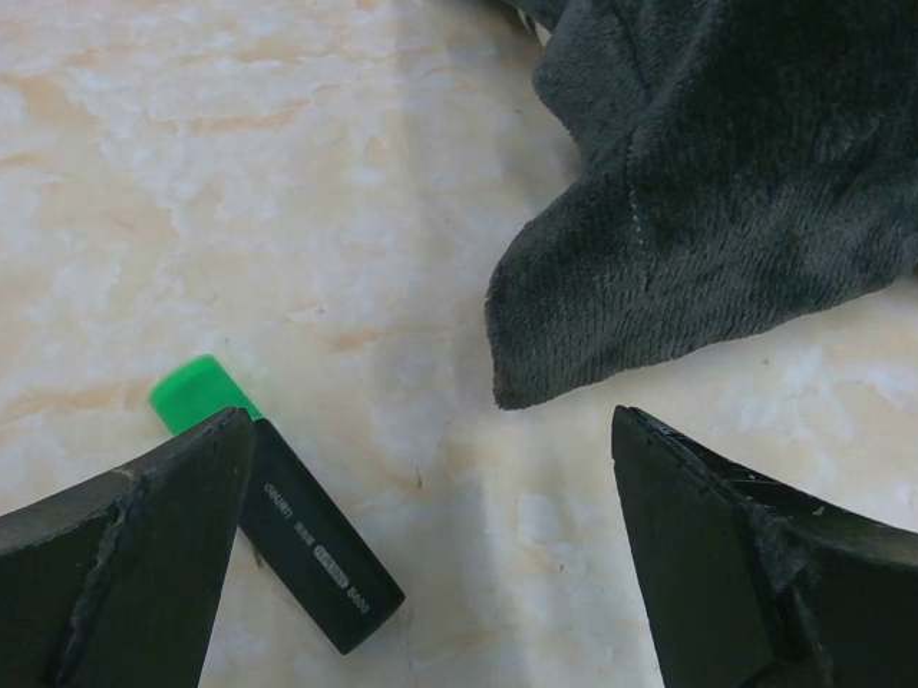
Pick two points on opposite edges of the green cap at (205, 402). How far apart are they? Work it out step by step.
Physical size ≈ 2.6 cm
Opposite edges: (170, 429), (233, 382)
Size in pixels = sqrt((233 - 170)^2 + (429 - 382)^2) = 79 px
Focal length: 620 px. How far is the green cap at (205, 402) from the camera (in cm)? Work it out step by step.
Depth = focal length * physical size / size in pixels = 620 * 2.6 / 79 = 20.4 cm
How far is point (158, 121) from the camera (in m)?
0.291
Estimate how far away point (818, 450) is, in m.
0.214
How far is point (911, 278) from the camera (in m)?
0.252
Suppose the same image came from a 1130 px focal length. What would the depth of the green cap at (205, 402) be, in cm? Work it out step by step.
Depth = focal length * physical size / size in pixels = 1130 * 2.6 / 79 = 37.2 cm
